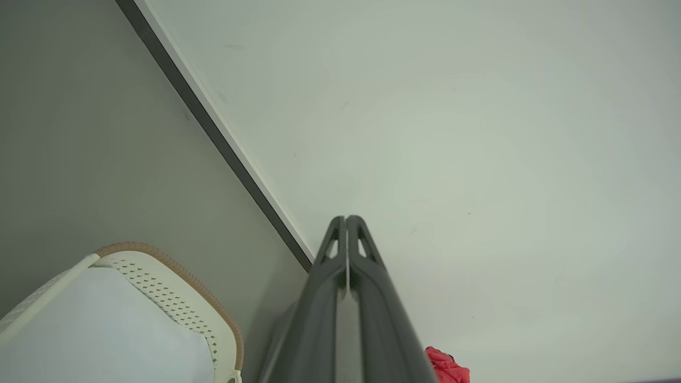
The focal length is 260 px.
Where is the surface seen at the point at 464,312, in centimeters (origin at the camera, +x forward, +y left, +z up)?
(103.4, -49.6, -44.3)

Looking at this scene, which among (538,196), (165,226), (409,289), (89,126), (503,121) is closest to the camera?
(89,126)

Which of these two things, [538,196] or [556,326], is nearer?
[538,196]

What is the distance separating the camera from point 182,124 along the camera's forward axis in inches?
24.75

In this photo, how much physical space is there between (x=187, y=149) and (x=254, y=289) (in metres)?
0.410

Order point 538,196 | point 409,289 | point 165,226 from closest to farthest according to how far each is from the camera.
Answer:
point 165,226, point 538,196, point 409,289

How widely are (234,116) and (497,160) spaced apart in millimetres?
674

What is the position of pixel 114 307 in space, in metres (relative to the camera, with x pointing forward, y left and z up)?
(0.360, 0.328, -0.152)

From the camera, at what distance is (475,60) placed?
52.7cm

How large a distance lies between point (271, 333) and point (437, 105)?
74.7cm

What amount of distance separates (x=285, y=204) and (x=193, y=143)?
30.0 centimetres

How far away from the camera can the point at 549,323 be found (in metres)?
1.009

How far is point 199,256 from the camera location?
58.7 cm

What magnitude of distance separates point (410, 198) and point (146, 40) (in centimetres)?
75.5

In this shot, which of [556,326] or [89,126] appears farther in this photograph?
[556,326]

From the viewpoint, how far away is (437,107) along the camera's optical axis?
1.936 ft

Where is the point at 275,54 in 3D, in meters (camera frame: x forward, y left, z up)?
(0.560, 0.143, 0.323)

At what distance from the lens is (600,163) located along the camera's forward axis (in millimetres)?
618

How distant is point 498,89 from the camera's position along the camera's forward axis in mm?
553

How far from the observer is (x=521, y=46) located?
0.502 metres

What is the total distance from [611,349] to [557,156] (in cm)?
111.6

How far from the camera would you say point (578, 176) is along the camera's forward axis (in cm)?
64.5

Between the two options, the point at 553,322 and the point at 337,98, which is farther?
the point at 553,322
